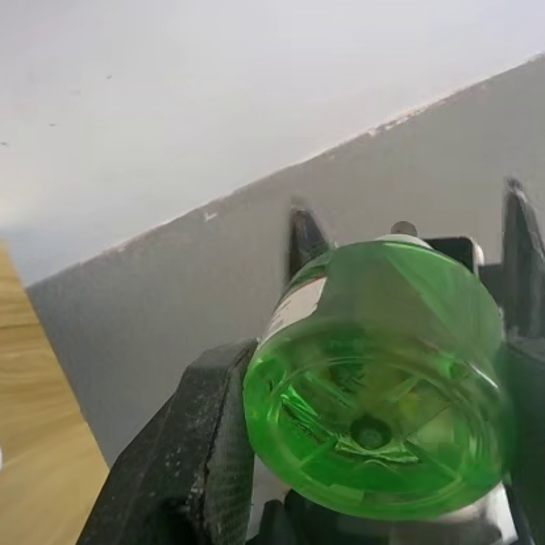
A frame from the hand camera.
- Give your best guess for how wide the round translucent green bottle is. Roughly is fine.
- 0.04 m
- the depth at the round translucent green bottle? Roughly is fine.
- 0.08 m
